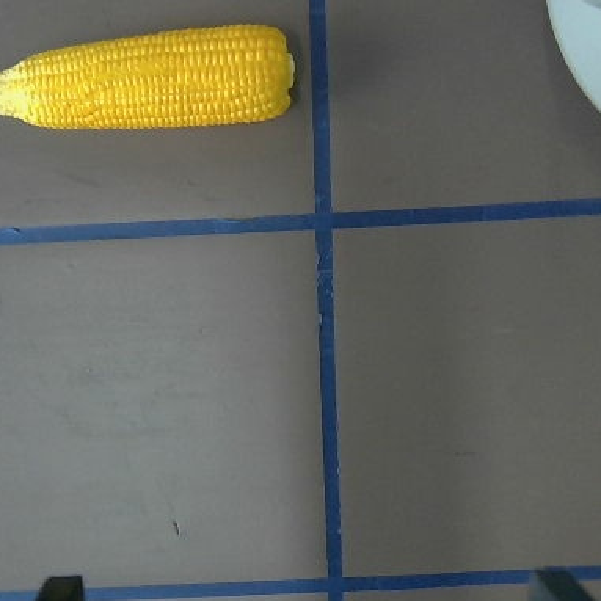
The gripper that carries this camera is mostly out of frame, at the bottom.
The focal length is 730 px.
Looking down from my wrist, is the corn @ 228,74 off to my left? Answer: yes
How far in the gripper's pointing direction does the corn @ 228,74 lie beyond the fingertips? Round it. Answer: approx. 25 centimeters
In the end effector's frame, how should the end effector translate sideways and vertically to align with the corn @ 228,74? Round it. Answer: left: 2 centimeters, up: 17 centimeters
